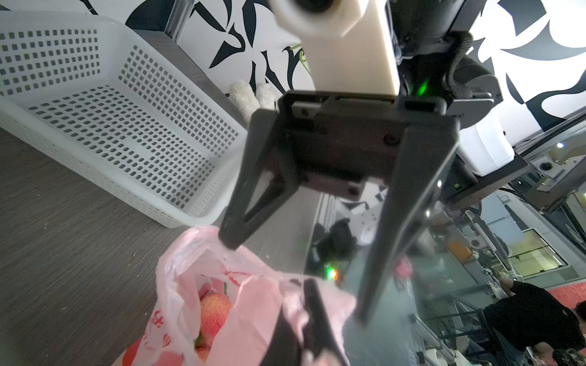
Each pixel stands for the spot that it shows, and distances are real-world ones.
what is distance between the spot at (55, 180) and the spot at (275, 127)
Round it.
15 in

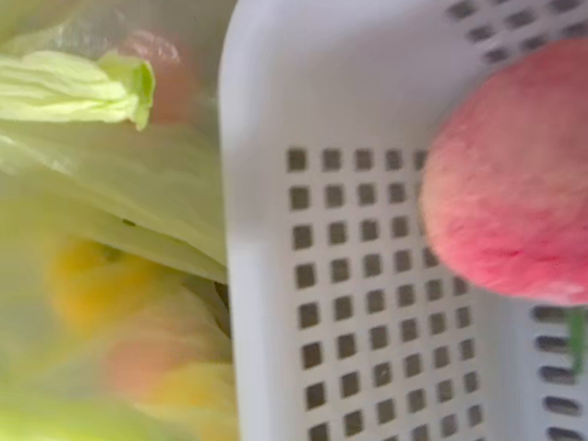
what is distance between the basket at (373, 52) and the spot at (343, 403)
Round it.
4 in

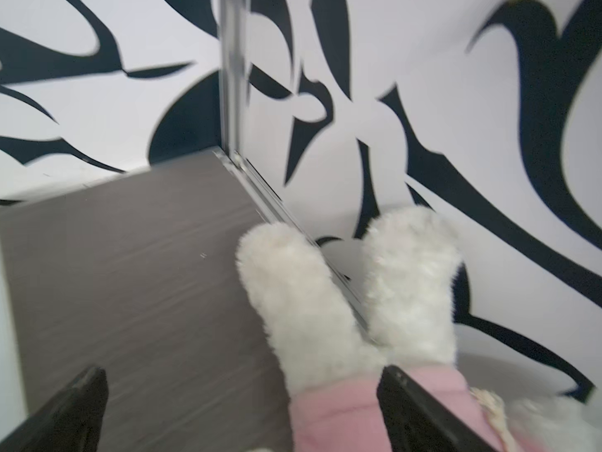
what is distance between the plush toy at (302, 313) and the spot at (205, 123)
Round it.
15 in

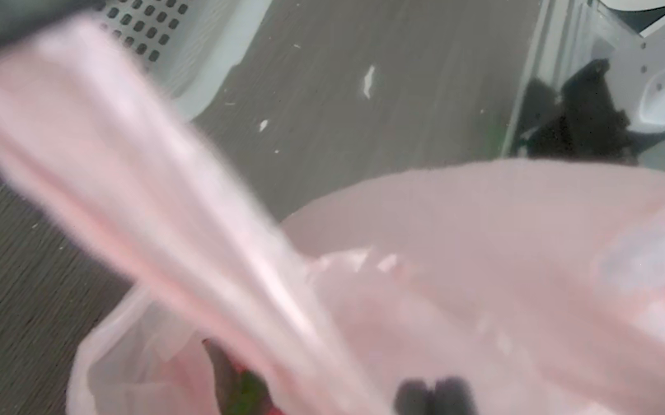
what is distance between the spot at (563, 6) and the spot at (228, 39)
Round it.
20 in

